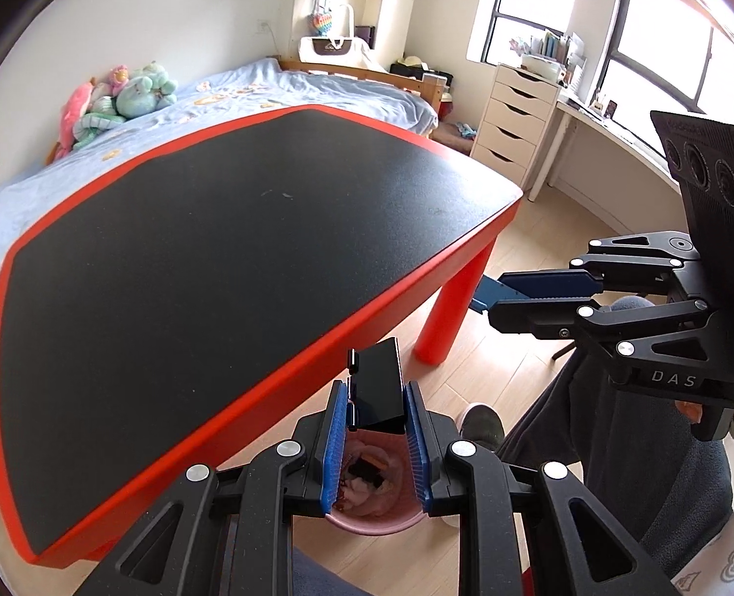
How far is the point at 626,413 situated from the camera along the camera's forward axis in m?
0.186

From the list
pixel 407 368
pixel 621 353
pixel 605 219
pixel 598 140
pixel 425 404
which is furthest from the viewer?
pixel 605 219

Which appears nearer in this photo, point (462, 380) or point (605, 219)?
point (462, 380)

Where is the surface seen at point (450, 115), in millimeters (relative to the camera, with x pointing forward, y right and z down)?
(1934, 613, -1396)

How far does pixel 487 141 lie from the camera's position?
1.373 m

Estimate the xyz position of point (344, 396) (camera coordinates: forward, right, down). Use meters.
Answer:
(0.113, -0.009, 0.038)

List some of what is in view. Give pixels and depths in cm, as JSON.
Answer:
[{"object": "black block", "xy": [378, 392], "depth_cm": 12.0}]

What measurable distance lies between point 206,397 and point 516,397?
2.413 feet

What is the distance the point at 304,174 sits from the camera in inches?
13.05

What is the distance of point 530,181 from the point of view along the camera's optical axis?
4.548 feet

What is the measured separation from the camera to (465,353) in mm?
748

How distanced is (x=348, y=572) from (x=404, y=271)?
1.837 ft

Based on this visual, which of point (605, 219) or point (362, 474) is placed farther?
point (605, 219)

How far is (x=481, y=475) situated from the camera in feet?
0.203

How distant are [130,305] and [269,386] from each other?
0.143 metres

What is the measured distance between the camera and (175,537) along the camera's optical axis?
0.129 feet

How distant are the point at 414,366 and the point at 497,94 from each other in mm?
1410

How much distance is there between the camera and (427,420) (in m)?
0.089
